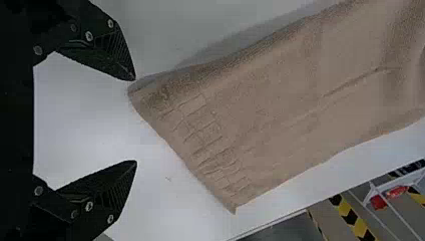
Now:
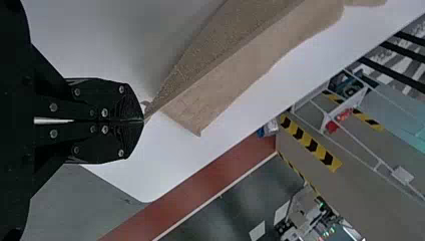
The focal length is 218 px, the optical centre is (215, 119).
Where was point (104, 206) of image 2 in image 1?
hidden
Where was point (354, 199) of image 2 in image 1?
out of view
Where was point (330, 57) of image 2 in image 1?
[401, 150]
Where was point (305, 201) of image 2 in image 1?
out of view
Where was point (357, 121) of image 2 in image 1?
[411, 201]
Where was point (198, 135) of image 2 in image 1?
[233, 211]
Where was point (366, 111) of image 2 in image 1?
[423, 193]
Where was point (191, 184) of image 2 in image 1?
hidden
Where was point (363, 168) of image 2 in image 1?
out of view
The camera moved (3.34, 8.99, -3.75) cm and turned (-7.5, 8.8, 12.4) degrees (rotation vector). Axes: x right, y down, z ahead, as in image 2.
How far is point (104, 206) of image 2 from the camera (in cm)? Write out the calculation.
Match in image 1: hidden, so can't triangulate
Depth ≈ 178.1 cm
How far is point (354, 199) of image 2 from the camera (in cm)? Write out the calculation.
Match in image 1: out of view, so can't triangulate
Depth ≈ 203.8 cm
